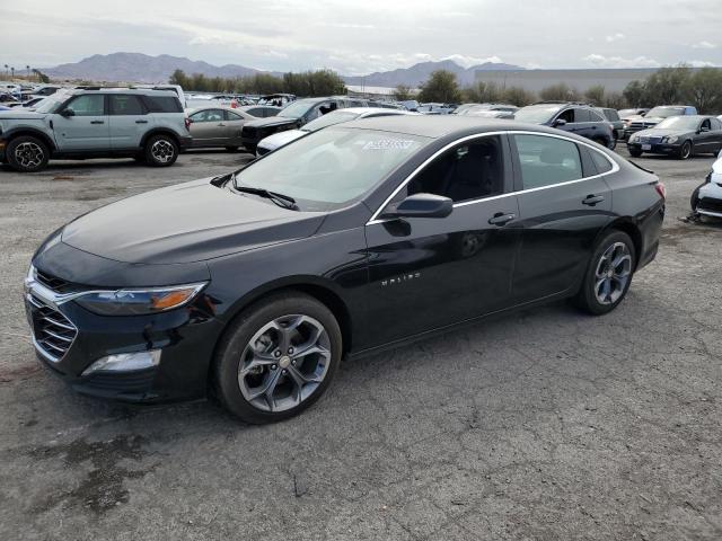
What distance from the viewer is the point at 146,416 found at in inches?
125

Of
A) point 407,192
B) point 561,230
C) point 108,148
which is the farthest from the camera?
point 108,148

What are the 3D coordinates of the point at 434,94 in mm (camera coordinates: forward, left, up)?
(64688, -8249, 19710)

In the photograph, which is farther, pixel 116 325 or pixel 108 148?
pixel 108 148

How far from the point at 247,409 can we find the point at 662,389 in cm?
260

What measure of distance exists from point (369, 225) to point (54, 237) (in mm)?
1845

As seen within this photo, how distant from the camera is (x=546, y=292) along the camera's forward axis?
14.2ft

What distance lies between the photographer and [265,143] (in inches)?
505

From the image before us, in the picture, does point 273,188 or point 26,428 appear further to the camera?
point 273,188

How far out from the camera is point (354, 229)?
10.7ft

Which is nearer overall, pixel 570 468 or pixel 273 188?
pixel 570 468

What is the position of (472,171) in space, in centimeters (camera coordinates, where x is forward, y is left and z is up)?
(387, -74, 66)

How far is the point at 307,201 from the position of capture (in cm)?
352

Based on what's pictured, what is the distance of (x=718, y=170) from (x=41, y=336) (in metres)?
8.69

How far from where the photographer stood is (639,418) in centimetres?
334

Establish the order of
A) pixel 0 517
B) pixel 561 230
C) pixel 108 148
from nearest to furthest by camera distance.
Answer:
pixel 0 517 < pixel 561 230 < pixel 108 148

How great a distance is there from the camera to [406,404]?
3.41 metres

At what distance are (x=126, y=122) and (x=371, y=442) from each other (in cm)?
1210

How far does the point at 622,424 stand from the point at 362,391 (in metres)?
1.50

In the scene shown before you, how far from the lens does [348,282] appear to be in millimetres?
3205

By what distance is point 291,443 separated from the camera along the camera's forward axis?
2992mm

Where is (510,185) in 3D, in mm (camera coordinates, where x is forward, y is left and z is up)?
(3971, -1024, 584)

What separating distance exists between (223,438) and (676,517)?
217 centimetres
